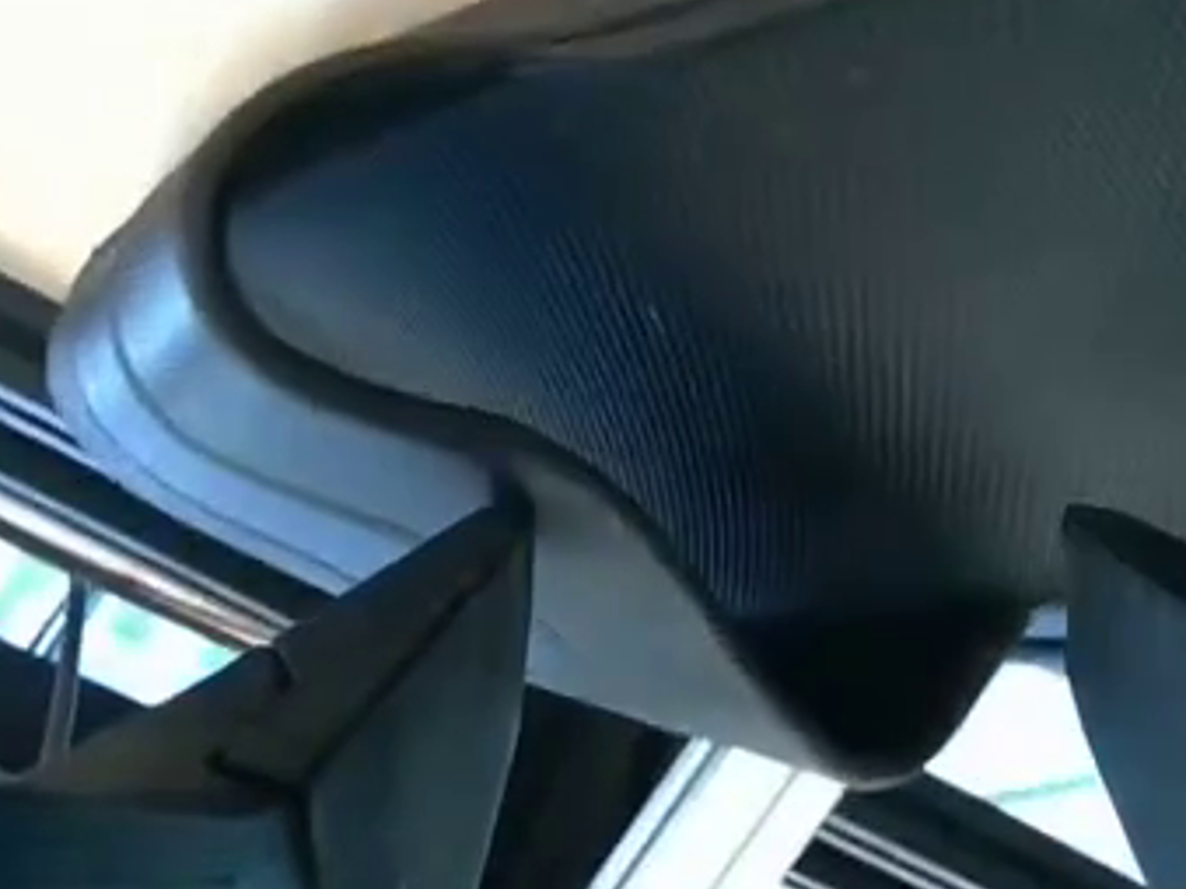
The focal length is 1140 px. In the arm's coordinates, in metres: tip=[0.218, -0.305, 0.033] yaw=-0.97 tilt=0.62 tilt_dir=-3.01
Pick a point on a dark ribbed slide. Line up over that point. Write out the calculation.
Dark ribbed slide: pixel (1054, 281)
Going straight down, the gripper lands at: (871, 378)
Offset right in the picture ≈ 0.015 m
Offset up in the picture ≈ 0.016 m
Picture right, in the arm's axes = (cos(yaw), sin(yaw)) = (cos(-0.97), sin(-0.97)) = (0.565, -0.825)
Picture up, in the arm's axes = (-sin(yaw), cos(yaw)) = (0.825, 0.565)
Move = offset right * picture right + offset up * picture up = 0.015 * (0.565, -0.825) + 0.016 * (0.825, 0.565) = (0.022, -0.003) m
Target = tip + move = (0.218, -0.305) + (0.022, -0.003) = (0.240, -0.308) m
Distance to move = sqrt(0.022^2 + (-0.003)^2) = 0.022 m
Already lined up (within 0.02 m)? 0.022 >= 0.02, so no
